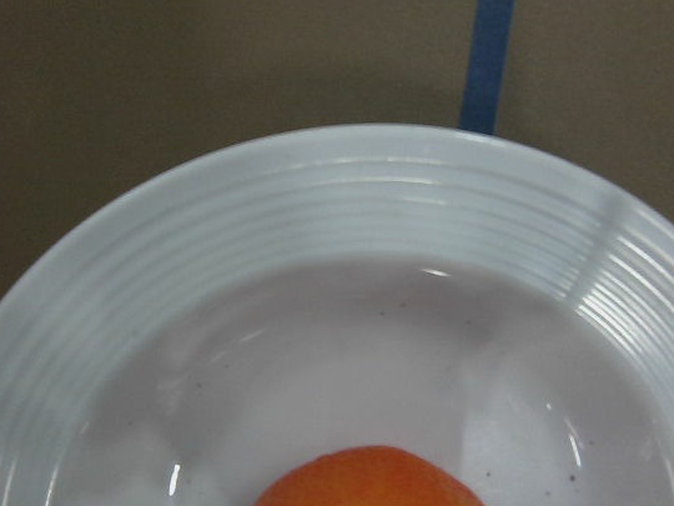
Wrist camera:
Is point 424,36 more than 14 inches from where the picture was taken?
no

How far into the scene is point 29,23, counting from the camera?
6.0 inches

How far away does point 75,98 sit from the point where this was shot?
6.1 inches

